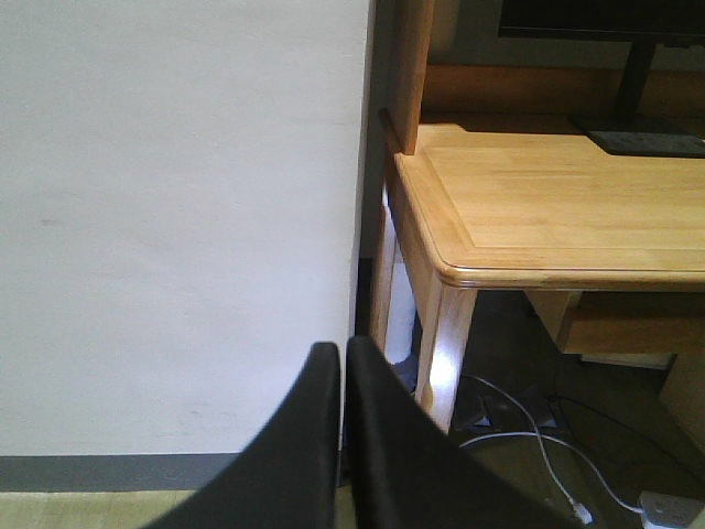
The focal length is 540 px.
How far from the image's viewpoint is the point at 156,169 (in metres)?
0.768

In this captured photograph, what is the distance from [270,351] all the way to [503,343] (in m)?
0.849

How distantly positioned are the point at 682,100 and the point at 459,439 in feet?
2.737

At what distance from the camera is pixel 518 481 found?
118.2cm

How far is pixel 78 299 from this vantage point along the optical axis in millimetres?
868

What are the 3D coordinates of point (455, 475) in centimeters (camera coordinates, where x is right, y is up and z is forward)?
(1.4, -2.9, 6.9)

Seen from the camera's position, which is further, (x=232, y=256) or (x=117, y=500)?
(x=117, y=500)

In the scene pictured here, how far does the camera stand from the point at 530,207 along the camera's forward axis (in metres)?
0.649

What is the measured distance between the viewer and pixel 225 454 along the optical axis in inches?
41.74

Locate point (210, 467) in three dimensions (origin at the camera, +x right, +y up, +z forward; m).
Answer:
(-0.249, -0.436, 1.061)

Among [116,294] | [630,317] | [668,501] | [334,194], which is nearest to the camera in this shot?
[630,317]

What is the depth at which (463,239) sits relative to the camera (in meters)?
0.578

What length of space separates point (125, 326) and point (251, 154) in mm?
372

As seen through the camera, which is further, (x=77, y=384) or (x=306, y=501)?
(x=77, y=384)

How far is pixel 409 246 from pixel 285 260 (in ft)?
0.778

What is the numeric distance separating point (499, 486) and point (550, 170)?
743mm

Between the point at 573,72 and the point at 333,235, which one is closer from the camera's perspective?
the point at 333,235

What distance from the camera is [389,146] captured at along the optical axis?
828 mm

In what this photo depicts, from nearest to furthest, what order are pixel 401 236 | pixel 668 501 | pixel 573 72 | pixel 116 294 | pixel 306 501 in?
1. pixel 306 501
2. pixel 401 236
3. pixel 116 294
4. pixel 573 72
5. pixel 668 501

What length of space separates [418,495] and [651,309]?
605 mm

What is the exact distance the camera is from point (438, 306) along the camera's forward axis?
1.896ft

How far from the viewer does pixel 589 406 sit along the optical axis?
4.481ft

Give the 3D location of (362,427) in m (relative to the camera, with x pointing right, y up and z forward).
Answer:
(0.004, -0.029, 0.087)
